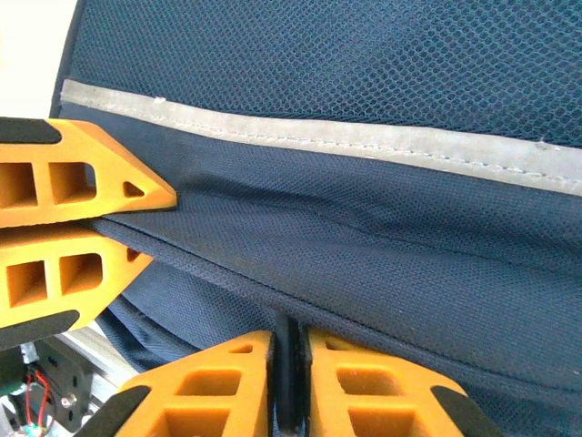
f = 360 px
Q1. Which of these two is further from the camera: point x=47, y=311, point x=494, y=381?
A1. point x=47, y=311

Q2. Camera-to-point x=394, y=419 range? No need to be exact. Spell it out.
A2. six centimetres

Q3. Estimate depth: point x=555, y=161. No need to be exact. Spell it out.
A3. eight centimetres

Q4. I'm wondering how far point x=555, y=161 is from point x=489, y=368. No need to be exact. Spell it out.
A4. five centimetres

